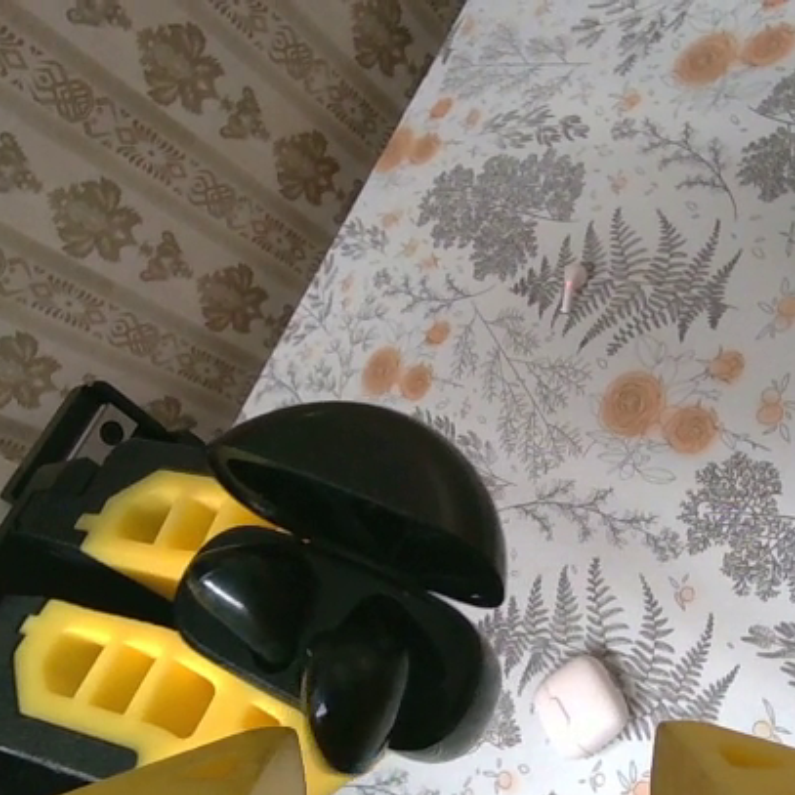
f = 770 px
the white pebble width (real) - 47 mm
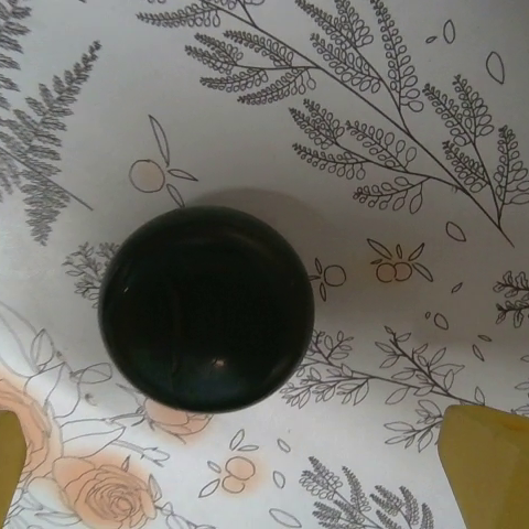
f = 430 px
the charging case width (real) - 49 mm
